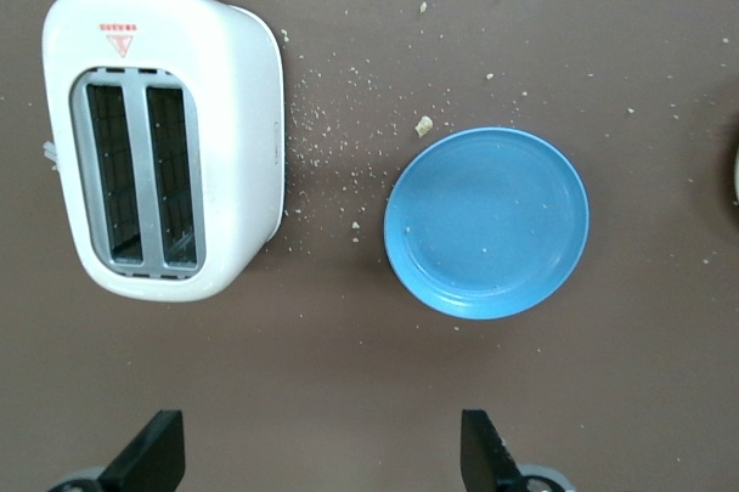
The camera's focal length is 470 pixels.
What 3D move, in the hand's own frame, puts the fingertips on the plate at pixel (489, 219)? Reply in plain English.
That's 14.6 cm right, 5.8 cm up and 31.8 cm forward.
